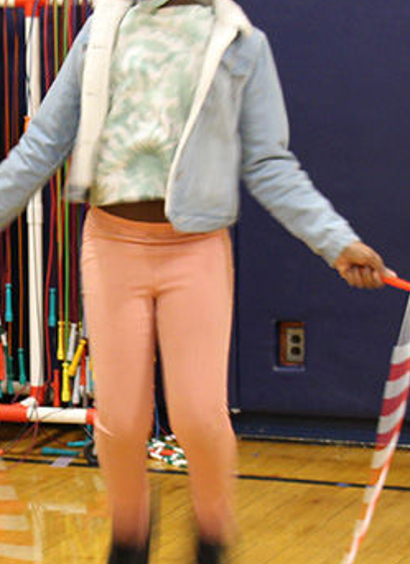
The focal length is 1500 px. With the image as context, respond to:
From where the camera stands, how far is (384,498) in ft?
16.1

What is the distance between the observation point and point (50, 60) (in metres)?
5.59

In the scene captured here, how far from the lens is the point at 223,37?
3009 mm

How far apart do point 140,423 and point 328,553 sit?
4.62 feet

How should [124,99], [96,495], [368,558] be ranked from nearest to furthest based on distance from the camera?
[124,99] < [368,558] < [96,495]

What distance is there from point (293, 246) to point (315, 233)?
2.60m

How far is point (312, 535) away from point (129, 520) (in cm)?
147

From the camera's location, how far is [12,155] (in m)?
3.11

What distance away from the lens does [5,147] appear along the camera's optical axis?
18.4 feet

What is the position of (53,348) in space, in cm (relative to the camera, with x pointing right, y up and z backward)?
(-57, -25, -564)

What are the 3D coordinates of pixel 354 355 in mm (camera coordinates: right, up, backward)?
(563, -275, -5625)

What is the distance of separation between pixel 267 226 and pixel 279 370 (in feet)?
1.79

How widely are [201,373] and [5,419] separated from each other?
2.59m

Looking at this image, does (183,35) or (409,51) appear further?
(409,51)

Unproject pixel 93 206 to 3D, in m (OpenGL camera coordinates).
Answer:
(-0.23, 0.15, -3.07)

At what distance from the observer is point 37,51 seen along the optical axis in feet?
17.7

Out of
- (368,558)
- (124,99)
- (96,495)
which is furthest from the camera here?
(96,495)

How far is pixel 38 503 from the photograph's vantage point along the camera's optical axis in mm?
4852

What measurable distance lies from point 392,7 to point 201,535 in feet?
9.43

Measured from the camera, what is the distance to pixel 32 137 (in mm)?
3090

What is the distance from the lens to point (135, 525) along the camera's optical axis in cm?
311

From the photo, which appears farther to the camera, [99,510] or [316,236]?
[99,510]

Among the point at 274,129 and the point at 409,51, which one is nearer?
the point at 274,129
